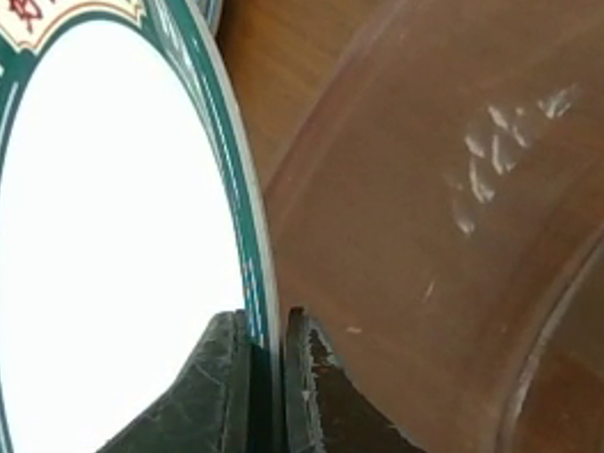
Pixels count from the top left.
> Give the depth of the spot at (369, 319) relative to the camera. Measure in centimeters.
41.6 centimeters
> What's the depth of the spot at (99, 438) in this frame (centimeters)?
22.4 centimeters
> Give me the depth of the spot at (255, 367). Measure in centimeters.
12.3 centimeters
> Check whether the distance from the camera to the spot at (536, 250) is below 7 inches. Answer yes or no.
No
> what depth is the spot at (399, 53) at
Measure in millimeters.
228 millimeters
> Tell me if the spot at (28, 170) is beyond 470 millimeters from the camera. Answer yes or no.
No
